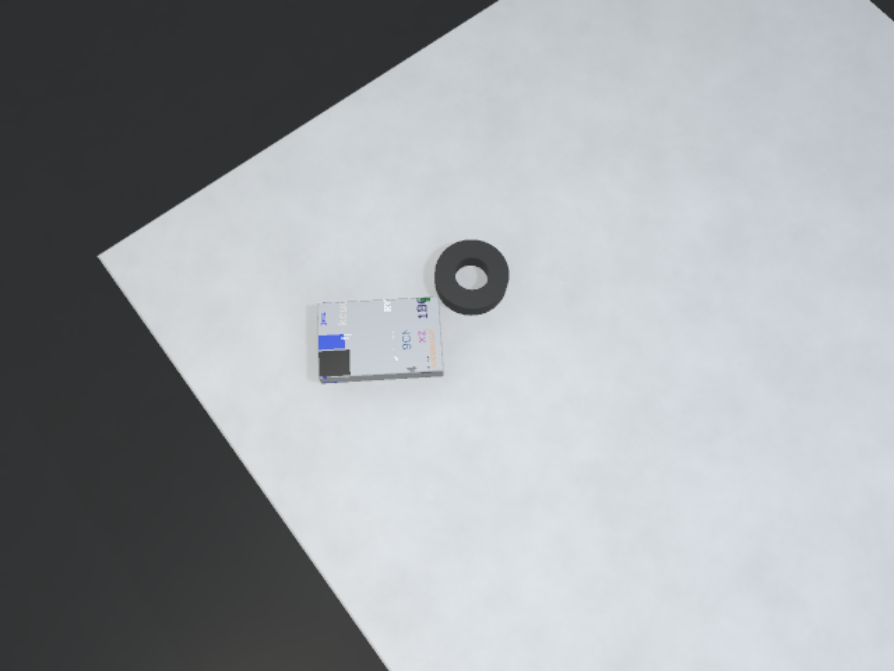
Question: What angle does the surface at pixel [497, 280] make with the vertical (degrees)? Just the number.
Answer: 89

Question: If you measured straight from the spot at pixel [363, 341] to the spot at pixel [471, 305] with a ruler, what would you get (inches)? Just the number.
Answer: 4.0

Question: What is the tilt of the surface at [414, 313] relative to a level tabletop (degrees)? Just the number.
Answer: 0

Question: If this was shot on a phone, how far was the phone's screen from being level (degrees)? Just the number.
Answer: 18

